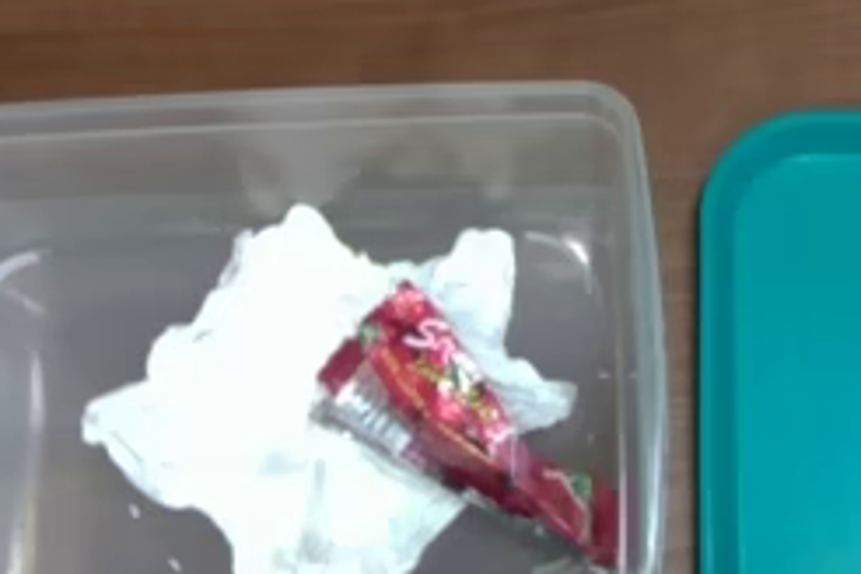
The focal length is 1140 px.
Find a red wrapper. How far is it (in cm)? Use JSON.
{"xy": [411, 397], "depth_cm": 42.8}
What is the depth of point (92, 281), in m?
0.498
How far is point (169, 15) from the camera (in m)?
0.532
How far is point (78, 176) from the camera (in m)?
0.449
